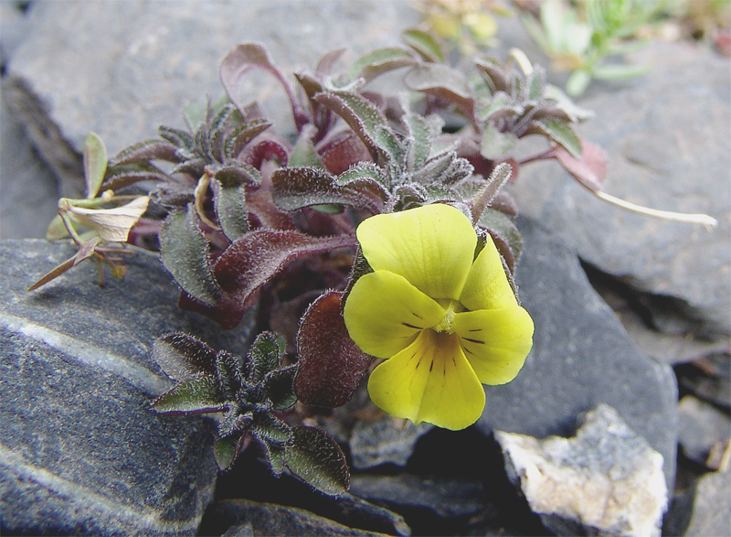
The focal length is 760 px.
nearer the camera? the small stone seen at (384, 442) or the yellow flower Answer: the yellow flower
How far into the scene is the gray rock seen at (577, 358), counting from the camera? Answer: 0.111m
Looking at this photo, what's the depth of the thin white stalk? Answer: 0.105m
How do the point at (727, 328) and the point at (103, 197) compare, which is closer to the camera? Answer: the point at (103, 197)
The low-growing plant seen at (338, 241) — depth? Answer: 0.095m
How far are the thin white stalk seen at (661, 213) and the small stone seen at (384, 442) from each other? Answer: 0.050m
